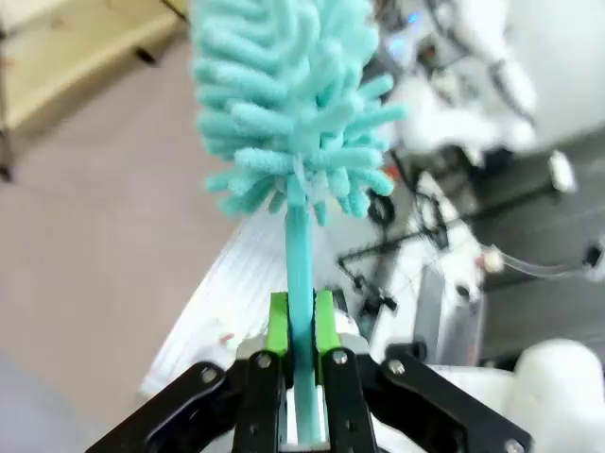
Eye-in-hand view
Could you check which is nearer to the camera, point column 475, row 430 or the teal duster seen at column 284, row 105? Point column 475, row 430
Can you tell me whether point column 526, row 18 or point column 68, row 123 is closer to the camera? Point column 68, row 123
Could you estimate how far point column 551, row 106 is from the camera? 287.0 cm
